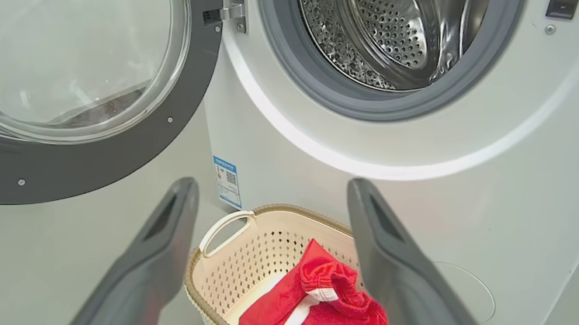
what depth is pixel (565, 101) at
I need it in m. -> 0.371 meters
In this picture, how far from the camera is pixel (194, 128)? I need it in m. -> 1.153 meters
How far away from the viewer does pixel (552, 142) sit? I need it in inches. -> 15.4 inches
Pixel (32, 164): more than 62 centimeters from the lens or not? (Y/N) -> N
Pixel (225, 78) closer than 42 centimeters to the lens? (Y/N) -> N
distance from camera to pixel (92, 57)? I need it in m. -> 0.365 meters
